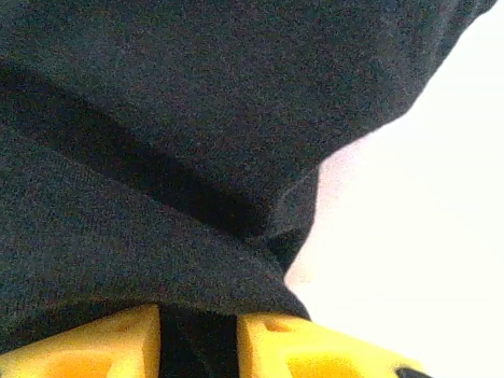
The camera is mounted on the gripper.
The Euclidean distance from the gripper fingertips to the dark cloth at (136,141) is 0.043 m.
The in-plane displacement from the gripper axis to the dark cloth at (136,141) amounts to 0.012 m left and 0.041 m up.
